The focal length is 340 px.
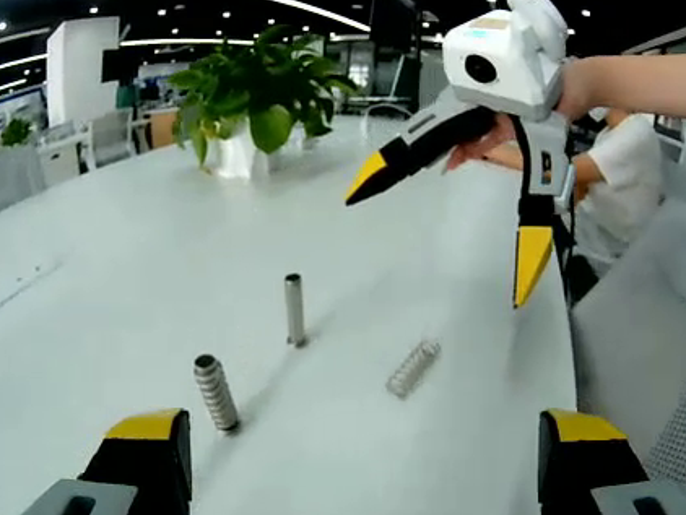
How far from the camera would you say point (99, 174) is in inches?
30.86

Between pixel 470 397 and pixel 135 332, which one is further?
pixel 135 332

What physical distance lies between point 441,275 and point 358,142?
0.793m

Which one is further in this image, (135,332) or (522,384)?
(135,332)

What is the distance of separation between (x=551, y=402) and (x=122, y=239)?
1.691 ft

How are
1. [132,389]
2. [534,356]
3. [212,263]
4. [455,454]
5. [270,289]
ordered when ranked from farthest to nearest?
[212,263], [270,289], [534,356], [132,389], [455,454]

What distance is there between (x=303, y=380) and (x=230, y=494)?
0.307 ft

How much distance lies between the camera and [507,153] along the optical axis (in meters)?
0.822

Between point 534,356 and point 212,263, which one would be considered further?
point 212,263

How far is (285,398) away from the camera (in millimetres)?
205

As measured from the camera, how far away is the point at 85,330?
24.4cm

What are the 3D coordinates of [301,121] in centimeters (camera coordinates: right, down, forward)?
(-8.2, -26.7, 63.4)

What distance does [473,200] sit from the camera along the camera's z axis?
563 mm

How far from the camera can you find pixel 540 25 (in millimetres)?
147

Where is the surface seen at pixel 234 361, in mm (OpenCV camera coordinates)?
(-78, 74, 232)

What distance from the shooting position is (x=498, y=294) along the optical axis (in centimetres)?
31.1

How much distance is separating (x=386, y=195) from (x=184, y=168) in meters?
0.507

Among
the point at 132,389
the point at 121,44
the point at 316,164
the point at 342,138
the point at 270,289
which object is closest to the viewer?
the point at 132,389

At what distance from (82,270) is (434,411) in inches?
16.24

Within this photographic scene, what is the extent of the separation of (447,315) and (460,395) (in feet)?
0.290

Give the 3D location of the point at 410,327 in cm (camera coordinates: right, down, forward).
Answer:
(5.4, 5.6, 27.1)

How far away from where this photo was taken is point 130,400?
18.9cm

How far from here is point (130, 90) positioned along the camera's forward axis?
2.892m
